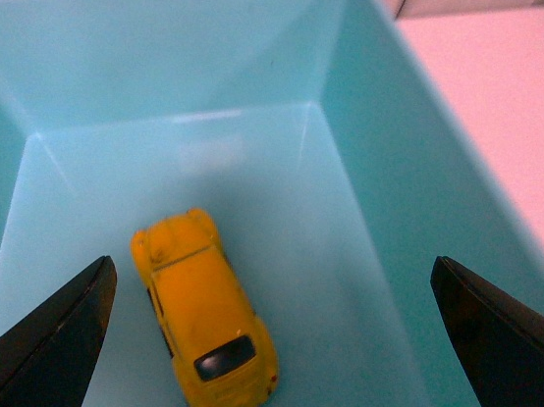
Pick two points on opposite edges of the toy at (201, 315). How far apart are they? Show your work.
Actual size: about 4.2 cm
Edge pixels: (162, 331), (248, 298)
Size in the image = sqrt((248 - 162)^2 + (331 - 298)^2) = 92 px
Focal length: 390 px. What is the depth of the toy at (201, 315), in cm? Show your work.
Depth = focal length * actual size / size in the image = 390 * 4.2 / 92 = 17.8 cm
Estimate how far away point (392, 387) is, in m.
0.182
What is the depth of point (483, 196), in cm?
13.3
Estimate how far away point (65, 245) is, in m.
0.230
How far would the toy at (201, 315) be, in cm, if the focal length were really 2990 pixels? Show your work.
Depth = focal length * actual size / size in the image = 2990 * 4.2 / 92 = 136.5 cm
